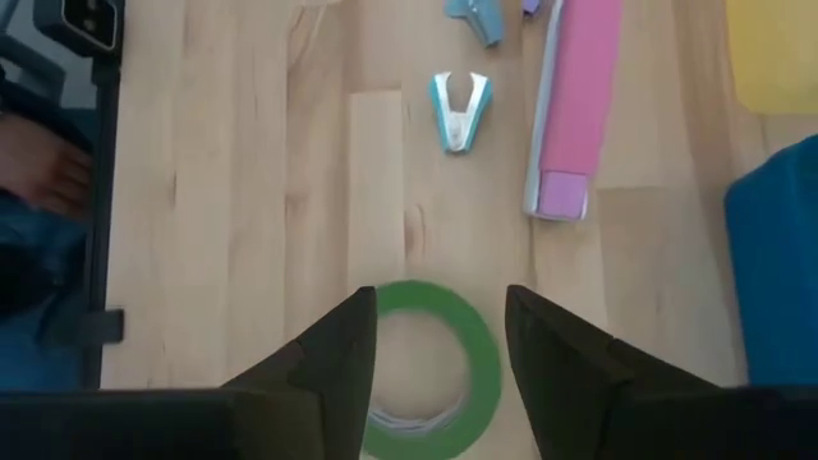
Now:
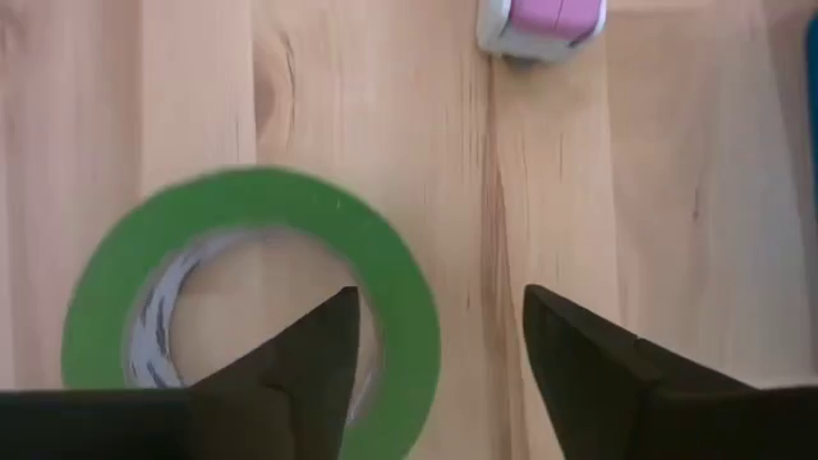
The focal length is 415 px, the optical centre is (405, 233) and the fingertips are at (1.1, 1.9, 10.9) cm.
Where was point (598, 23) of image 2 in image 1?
[582, 214]
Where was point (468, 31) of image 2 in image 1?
[517, 204]
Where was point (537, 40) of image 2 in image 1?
[553, 218]
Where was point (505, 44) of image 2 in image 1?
[538, 215]
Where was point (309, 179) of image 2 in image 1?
[434, 286]
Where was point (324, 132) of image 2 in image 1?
[440, 256]
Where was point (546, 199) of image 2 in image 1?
[564, 295]
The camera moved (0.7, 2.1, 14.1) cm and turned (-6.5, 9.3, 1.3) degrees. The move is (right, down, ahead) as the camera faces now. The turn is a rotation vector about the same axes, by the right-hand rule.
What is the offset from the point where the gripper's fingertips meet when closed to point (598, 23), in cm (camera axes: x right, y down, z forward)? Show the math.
In image 1: (582, 214)
Lens distortion: small
Corrected for the turn = (582, 214) rotated by (6.5, -9.3, -1.3) degrees = (507, 165)
Shift in y = 165 - 23 = 142 px
Pixels from centre = 165 - 233 = -68 px
Depth = (focal length · move down - pixels from centre · move ahead) / shift = (415 · 2.1 - (-68) · 14.1) / 142 = (871.5 - (-958.8)) / 142 = 1830.3 / 142 = 12.9 cm
Right of the camera = (x - centre x) · depth / focal length = (598 - 405) · 12.9 / 415 = 6.0 cm
Down from the camera = (y - centre y) · depth / focal length = (23 - 233) · 12.9 / 415 = -6.5 cm
Offset = (right, down, depth) - fingertips = (6.0, -6.5, 12.9) - (1.1, 1.9, 10.9) = (4.9, -8.4, 2.0) cm
If I closed now, would that point be between the fingertips? no
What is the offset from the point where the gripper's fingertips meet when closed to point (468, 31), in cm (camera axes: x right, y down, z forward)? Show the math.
In image 1: (517, 204)
Lens distortion: small
Corrected for the turn = (517, 204) rotated by (6.5, -9.3, -1.3) degrees = (447, 156)
Shift in y = 156 - 31 = 125 px
Pixels from centre = 156 - 233 = -77 px
Depth = (focal length · move down - pixels from centre · move ahead) / shift = (415 · 2.1 - (-77) · 14.1) / 125 = (871.5 - (-1085.7)) / 125 = 1957.2 / 125 = 15.7 cm
Right of the camera = (x - centre x) · depth / focal length = (468 - 405) · 15.7 / 415 = 2.4 cm
Down from the camera = (y - centre y) · depth / focal length = (31 - 233) · 15.7 / 415 = -7.6 cm
Offset = (right, down, depth) - fingertips = (2.4, -7.6, 15.7) - (1.1, 1.9, 10.9) = (1.3, -9.5, 4.8) cm
If I closed now, would that point be between the fingertips? no
